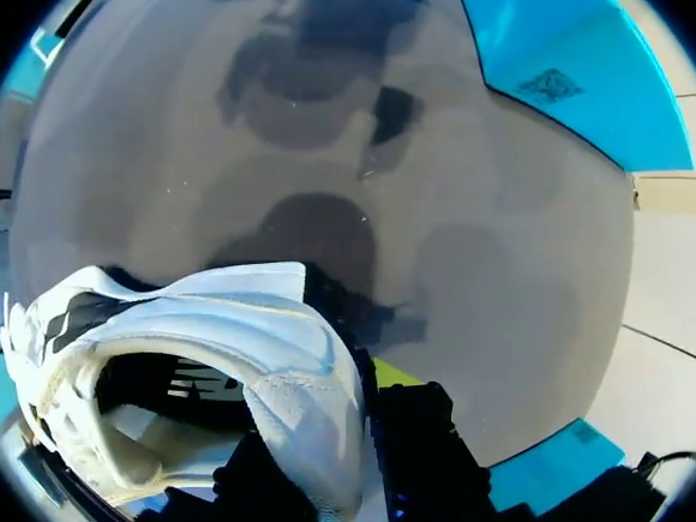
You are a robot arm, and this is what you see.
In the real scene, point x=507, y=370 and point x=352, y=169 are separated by 209 mm, point to point.
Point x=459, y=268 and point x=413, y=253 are 35 mm apart.
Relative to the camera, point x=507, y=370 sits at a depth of 179 mm.
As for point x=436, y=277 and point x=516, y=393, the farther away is point x=516, y=393.
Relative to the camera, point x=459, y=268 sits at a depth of 159 mm.
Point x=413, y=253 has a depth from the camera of 154 mm.
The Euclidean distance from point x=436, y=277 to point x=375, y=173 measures 77 mm.
